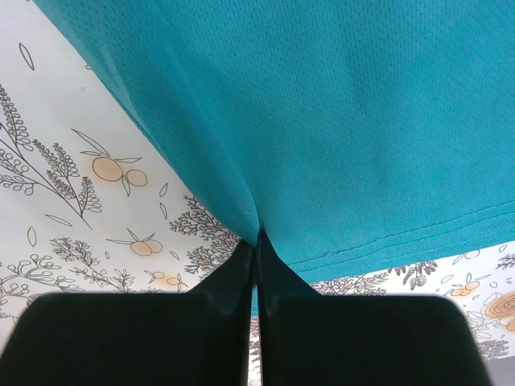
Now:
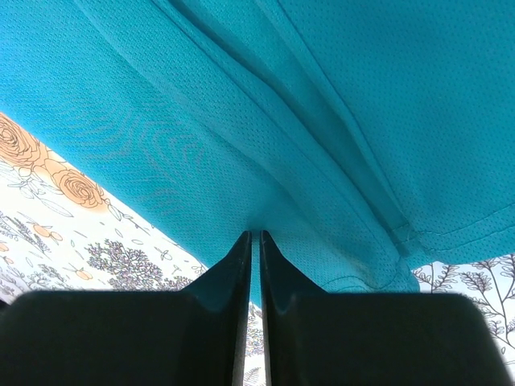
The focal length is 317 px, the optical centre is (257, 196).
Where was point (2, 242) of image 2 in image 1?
out of view
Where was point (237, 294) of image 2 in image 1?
on the gripper
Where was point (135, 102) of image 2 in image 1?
out of view
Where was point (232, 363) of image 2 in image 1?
on the gripper
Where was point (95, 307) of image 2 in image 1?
on the gripper
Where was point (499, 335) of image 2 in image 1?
out of view
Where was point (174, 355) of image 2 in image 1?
on the gripper
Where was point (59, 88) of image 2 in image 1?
out of view
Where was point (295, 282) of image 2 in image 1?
on the gripper
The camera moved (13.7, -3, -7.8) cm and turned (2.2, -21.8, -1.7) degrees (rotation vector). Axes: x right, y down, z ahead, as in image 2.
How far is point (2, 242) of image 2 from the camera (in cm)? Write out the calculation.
Same point in image 1: out of view, so can't triangulate
Estimated depth ≈ 23.5 cm
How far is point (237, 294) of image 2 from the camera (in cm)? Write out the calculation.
Same point in image 1: it moves with the camera, so can't triangulate
Estimated depth ≈ 7.6 cm
